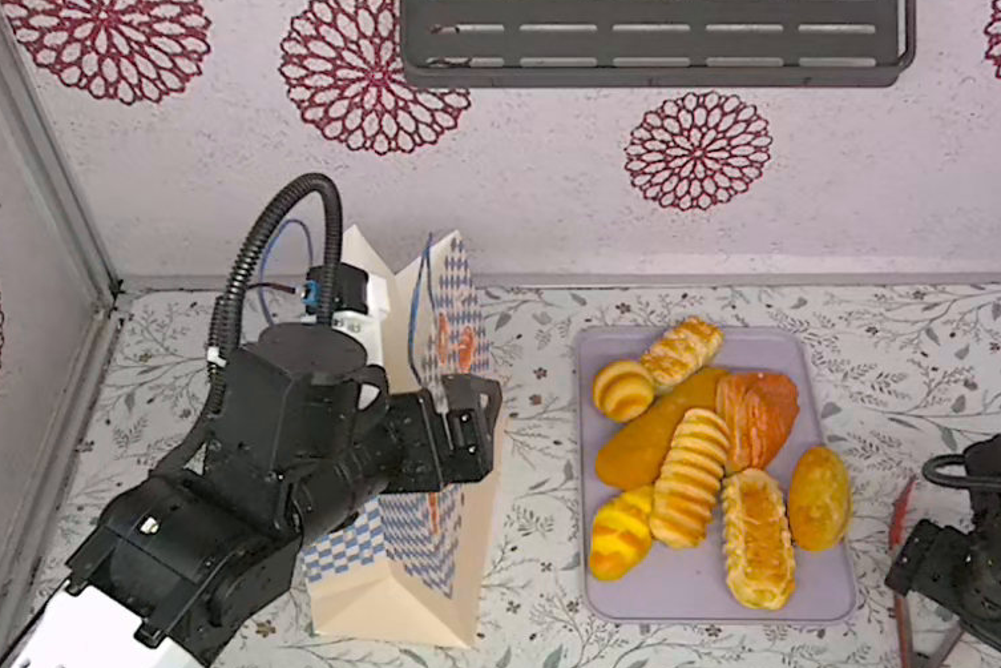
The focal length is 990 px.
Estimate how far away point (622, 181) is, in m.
1.181
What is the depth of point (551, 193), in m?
1.193
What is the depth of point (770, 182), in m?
1.187
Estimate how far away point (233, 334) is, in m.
0.490
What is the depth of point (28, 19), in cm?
100.7
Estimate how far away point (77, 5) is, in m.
0.995
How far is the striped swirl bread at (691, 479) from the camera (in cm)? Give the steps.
Real size ≈ 14.6 cm
Opposite edges: (671, 548), (711, 410)
Size in the image = √((711 − 671)² + (548 − 410)²) = 144 px
Distance = focal length × real size / size in the image = 990 × 14.6 / 144 = 100.4 cm
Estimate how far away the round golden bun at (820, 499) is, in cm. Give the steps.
Real size ≈ 11.2 cm
Opposite edges: (820, 446), (820, 552)
Size in the image = 552 − 446 = 106 px
Distance = focal length × real size / size in the image = 990 × 11.2 / 106 = 104.6 cm
